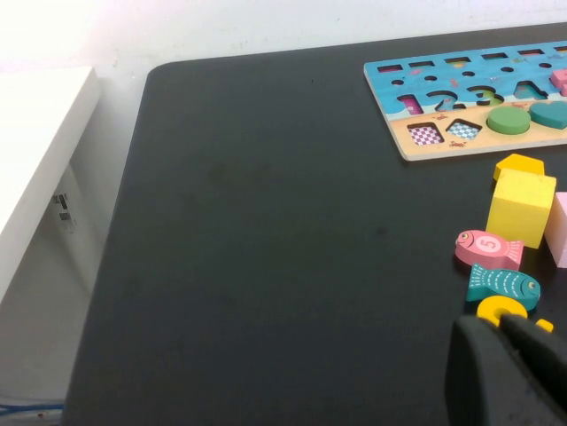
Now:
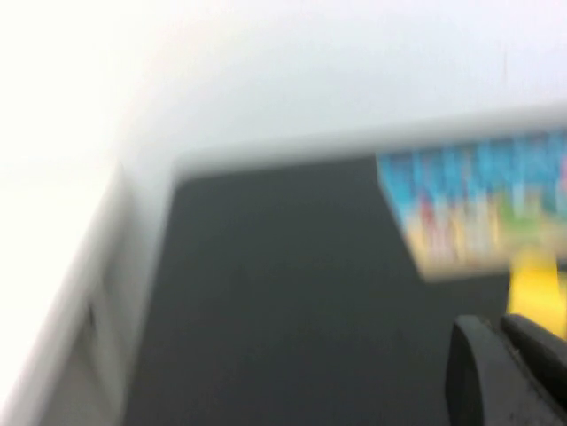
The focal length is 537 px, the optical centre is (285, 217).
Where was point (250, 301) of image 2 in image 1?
[222, 189]
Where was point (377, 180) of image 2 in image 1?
[359, 68]
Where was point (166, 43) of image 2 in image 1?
out of view
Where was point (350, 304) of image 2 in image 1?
[324, 194]
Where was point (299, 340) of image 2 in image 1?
[271, 228]
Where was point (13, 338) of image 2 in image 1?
out of view
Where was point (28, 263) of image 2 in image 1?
out of view
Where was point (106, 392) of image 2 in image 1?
[81, 282]
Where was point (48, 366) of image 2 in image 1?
[13, 250]
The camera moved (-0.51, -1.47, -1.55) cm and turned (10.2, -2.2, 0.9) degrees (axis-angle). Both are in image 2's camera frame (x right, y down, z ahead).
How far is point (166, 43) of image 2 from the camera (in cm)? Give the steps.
Same point in image 1: out of view, so can't triangulate
Depth by eye ~ 62.9 cm
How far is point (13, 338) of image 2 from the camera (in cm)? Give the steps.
Same point in image 1: out of view, so can't triangulate
Depth by eye ~ 44.7 cm
